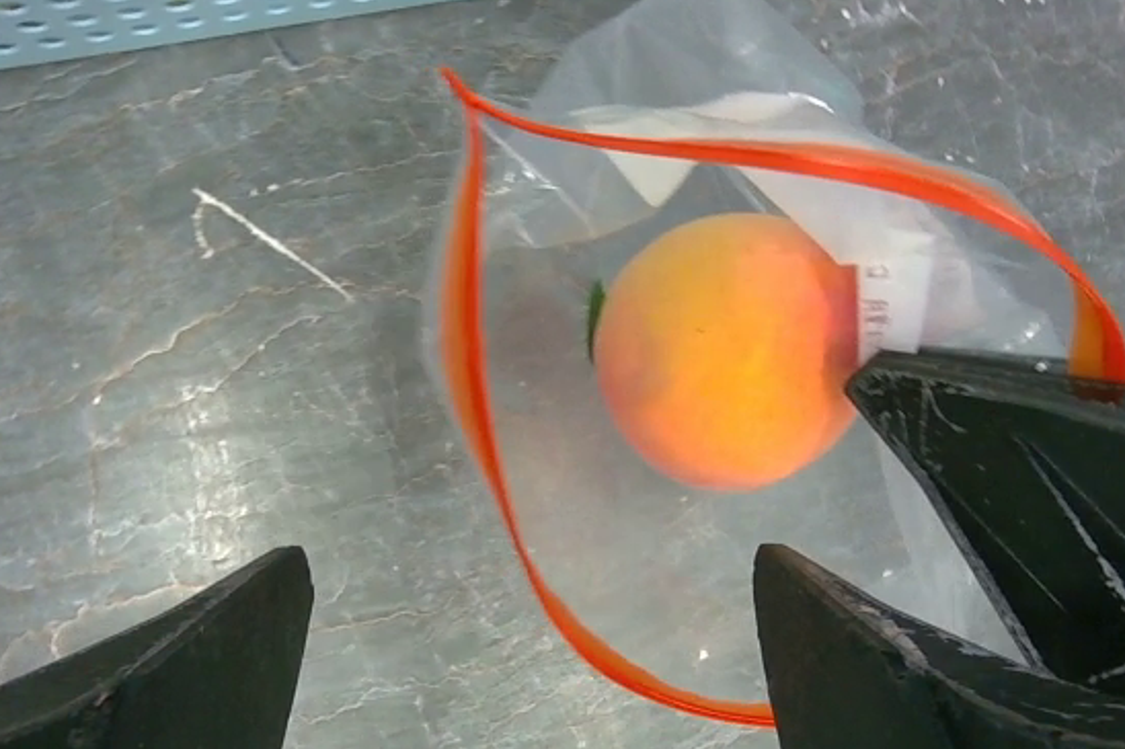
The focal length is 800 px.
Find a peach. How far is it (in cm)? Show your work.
Location: (725, 327)
Edge pixels: (723, 216), (723, 489)
Apparent span = 489 − 216 = 273 px
Actual span ≈ 6.9 cm
Distance = focal length × actual span ÷ apparent span = 800 × 6.9 ÷ 273 = 20.2 cm
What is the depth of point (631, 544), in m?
0.350
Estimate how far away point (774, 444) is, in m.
0.196
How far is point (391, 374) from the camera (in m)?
0.319
